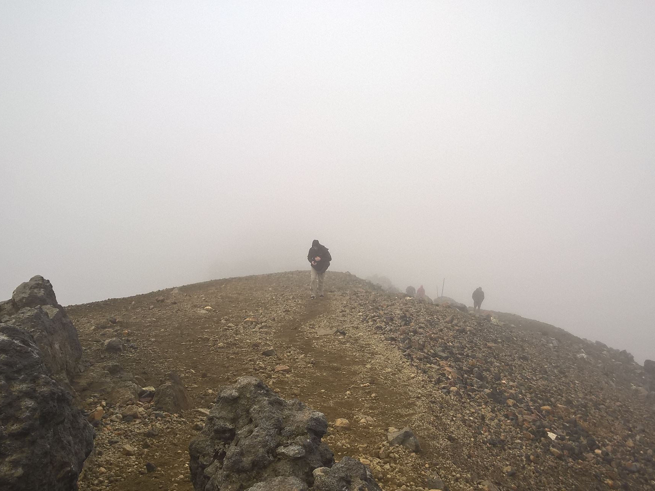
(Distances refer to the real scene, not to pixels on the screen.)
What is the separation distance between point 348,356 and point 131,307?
34.7 feet

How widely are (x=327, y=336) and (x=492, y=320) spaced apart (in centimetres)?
1266

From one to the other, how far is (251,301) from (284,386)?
912cm

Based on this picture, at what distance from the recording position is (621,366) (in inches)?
895

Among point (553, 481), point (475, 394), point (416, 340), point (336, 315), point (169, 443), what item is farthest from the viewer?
point (336, 315)

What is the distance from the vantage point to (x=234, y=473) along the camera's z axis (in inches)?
209

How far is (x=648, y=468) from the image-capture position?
12.2m

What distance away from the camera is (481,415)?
11.4 metres

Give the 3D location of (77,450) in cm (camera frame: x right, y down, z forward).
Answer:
(-413, 341, 572)

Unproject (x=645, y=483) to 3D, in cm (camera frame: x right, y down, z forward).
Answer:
(920, 701, 1146)

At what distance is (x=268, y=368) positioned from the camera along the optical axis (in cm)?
1223

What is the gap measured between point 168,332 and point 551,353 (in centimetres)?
1873

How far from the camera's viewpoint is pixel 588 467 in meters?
11.1

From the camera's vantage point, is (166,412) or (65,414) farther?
(166,412)

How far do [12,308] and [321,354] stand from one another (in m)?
10.1

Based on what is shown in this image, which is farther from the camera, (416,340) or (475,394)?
(416,340)

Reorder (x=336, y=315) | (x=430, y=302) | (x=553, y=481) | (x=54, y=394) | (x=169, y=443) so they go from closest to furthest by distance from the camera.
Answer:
(x=54, y=394), (x=169, y=443), (x=553, y=481), (x=336, y=315), (x=430, y=302)

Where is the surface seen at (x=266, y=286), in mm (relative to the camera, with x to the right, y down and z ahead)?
(-4070, 2783, 23658)

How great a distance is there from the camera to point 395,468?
8.03 meters

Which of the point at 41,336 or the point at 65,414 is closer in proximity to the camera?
the point at 65,414

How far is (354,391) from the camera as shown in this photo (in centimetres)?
1143

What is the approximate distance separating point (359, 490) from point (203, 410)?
5671 mm

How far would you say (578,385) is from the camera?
1670cm
